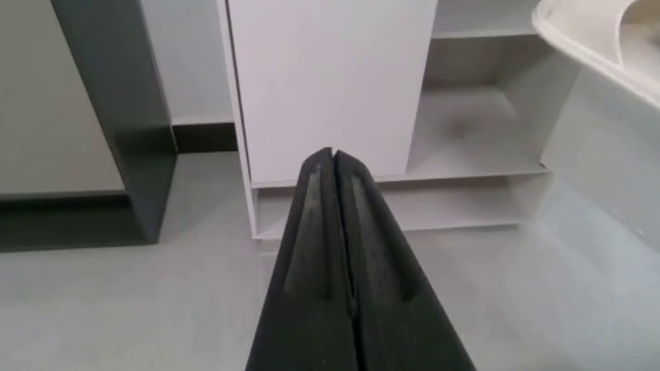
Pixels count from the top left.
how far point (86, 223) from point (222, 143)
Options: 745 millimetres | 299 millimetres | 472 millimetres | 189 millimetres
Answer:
299 millimetres
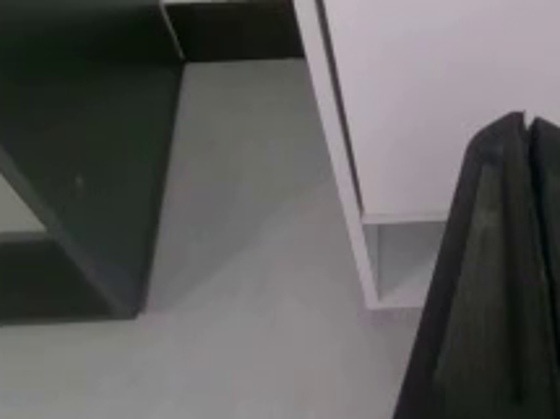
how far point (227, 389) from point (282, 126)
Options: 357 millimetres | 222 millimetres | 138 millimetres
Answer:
222 millimetres
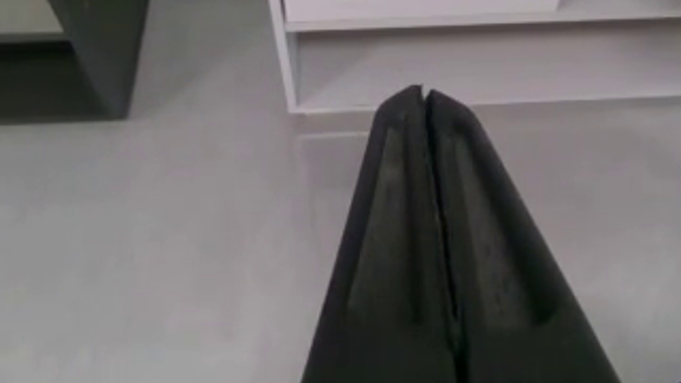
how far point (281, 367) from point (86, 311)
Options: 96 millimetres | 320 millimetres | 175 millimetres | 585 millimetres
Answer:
175 millimetres
